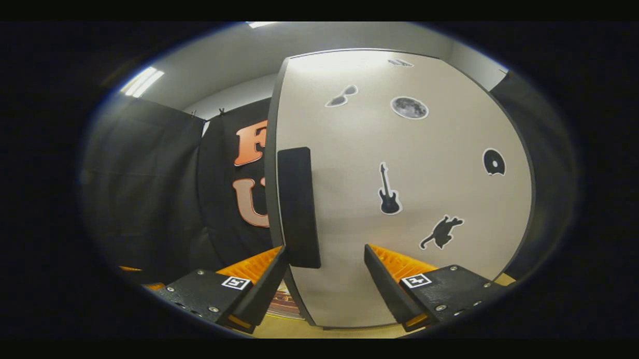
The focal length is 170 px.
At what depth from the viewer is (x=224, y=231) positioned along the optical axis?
2.594 feet

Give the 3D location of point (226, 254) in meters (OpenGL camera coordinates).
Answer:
(-0.552, -0.492, -0.754)

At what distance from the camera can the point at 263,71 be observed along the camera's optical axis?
1.63m

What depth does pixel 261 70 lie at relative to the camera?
1612mm

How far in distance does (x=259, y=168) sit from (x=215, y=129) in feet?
2.10

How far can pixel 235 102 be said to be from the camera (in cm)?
164.0

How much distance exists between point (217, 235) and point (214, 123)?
3.299 ft

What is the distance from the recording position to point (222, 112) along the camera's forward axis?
3.749 ft

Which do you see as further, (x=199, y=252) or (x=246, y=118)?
(x=246, y=118)

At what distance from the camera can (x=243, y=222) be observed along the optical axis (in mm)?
871

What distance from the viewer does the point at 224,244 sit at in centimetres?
76.3

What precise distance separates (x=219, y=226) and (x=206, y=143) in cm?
71.8

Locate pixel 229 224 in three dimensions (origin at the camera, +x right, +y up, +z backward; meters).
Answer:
(-0.534, -0.292, -0.831)

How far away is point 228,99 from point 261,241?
1.98 meters

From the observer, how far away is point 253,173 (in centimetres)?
90.4

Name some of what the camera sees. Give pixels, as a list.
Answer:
- cabinet door [406, 200]
